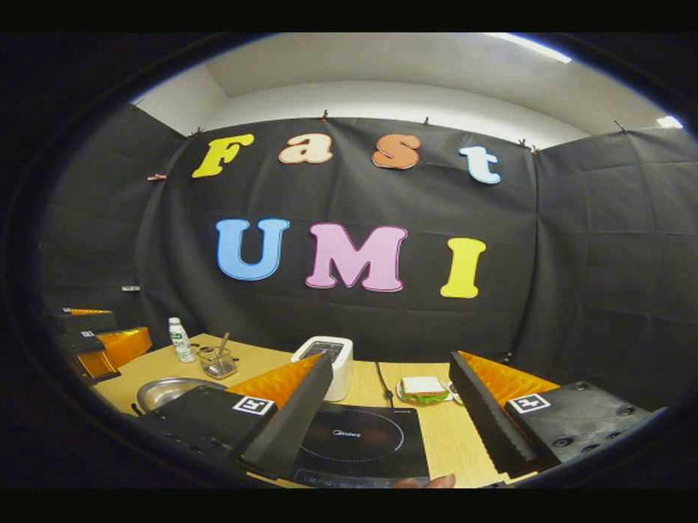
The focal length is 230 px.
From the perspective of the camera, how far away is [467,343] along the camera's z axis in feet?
2.622

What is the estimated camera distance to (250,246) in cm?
93.3

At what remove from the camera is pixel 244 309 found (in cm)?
93.6

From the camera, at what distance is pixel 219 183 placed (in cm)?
86.9

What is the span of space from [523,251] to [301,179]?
3.472 ft

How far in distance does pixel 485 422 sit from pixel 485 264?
2.941 ft

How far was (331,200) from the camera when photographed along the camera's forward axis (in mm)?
901

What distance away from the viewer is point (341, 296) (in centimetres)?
87.7

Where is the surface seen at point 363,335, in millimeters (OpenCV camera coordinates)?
(51, 335, 862)

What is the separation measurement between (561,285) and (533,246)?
9.93 inches

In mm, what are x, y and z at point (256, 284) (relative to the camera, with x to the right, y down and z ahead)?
(-413, 107, 929)

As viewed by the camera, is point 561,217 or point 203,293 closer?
point 561,217

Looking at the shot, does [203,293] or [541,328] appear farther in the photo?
[203,293]

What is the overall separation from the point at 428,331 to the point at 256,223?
35.86 inches

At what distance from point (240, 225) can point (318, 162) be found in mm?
474

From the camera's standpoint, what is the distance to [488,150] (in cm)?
81.1

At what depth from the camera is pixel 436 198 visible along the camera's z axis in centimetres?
84.2

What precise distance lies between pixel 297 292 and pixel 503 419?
899mm

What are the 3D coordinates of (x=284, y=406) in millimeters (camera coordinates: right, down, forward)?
(-33, 70, 75)

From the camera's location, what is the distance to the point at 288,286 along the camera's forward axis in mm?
909
